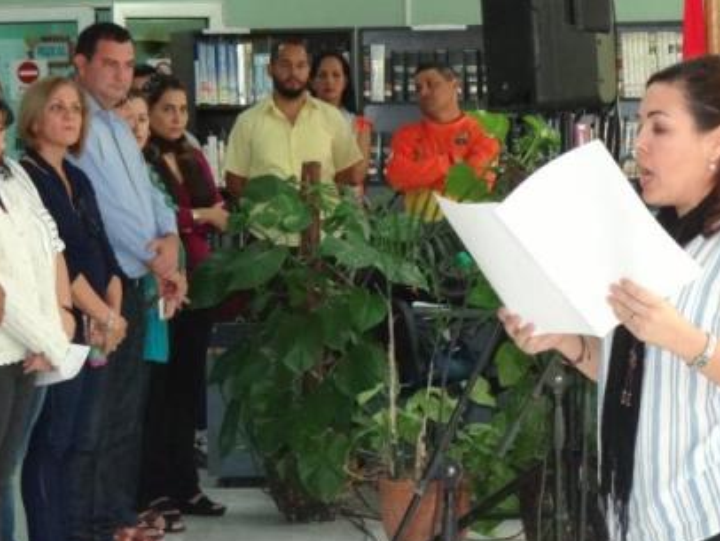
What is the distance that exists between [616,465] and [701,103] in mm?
527

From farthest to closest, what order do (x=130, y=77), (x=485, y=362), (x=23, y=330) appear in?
1. (x=130, y=77)
2. (x=23, y=330)
3. (x=485, y=362)

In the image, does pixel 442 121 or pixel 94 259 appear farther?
pixel 442 121

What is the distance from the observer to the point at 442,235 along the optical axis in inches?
284

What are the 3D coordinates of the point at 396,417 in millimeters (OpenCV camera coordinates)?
(118, 477, 7213)

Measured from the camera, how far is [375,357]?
7.33m

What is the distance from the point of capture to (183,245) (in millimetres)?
7921

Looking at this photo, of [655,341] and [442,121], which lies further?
[442,121]

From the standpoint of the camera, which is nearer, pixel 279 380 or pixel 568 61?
pixel 568 61

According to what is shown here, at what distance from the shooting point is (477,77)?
12773 millimetres

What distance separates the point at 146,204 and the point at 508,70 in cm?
146

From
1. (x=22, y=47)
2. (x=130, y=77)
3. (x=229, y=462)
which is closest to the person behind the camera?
(x=130, y=77)

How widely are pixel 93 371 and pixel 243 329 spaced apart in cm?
126

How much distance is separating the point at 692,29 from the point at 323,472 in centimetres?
212

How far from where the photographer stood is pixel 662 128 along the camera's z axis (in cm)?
315

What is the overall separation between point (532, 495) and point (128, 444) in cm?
130

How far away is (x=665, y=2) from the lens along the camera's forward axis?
1320cm

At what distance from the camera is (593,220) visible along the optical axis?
116 inches

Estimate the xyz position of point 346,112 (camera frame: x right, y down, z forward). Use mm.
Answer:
(-61, -728, 10285)

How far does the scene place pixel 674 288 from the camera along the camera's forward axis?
9.66ft

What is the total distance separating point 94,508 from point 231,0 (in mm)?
7030

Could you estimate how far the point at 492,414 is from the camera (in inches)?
309

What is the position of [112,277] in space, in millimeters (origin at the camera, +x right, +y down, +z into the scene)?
(-753, 22, 6779)
